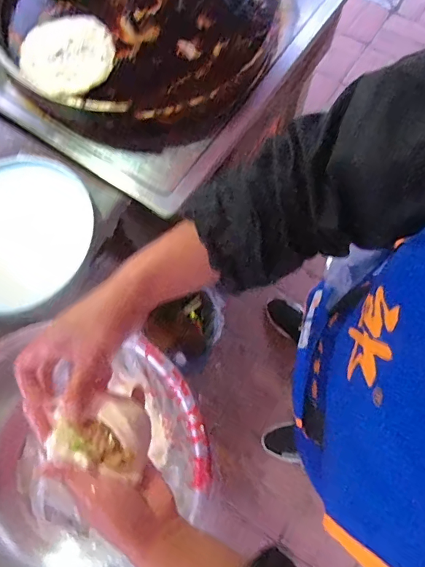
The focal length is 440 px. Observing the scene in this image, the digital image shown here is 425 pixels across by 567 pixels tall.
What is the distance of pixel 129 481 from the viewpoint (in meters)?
0.372

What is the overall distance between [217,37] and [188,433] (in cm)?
69.9

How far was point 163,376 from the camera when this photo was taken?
1.901 ft

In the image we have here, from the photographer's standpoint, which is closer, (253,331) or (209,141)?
(209,141)

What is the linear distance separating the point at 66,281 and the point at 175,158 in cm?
29.0

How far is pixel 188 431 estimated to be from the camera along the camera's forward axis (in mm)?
548

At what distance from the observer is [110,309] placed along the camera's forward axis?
1.237ft

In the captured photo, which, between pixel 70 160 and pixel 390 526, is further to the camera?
pixel 70 160

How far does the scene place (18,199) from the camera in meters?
0.709

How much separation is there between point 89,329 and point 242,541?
102.5cm

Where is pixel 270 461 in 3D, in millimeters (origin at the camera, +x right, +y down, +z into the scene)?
(168, 522, 1289)

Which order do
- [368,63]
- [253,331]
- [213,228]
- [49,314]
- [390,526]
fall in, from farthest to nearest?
[368,63]
[253,331]
[49,314]
[213,228]
[390,526]

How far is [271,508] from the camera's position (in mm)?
1229

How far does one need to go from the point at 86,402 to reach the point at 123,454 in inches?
2.13

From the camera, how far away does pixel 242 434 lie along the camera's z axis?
4.277ft

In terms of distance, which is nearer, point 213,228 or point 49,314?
point 213,228

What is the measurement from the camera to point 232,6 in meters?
0.841

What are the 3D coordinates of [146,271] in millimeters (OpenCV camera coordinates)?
(-58, -10, 382)

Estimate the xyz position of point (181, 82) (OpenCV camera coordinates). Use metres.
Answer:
(-0.059, -0.372, 0.819)

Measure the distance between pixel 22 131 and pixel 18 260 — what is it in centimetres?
26.6

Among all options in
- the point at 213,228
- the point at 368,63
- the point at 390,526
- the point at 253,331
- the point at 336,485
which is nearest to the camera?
the point at 390,526

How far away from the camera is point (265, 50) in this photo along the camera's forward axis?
812mm

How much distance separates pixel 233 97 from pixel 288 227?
553mm
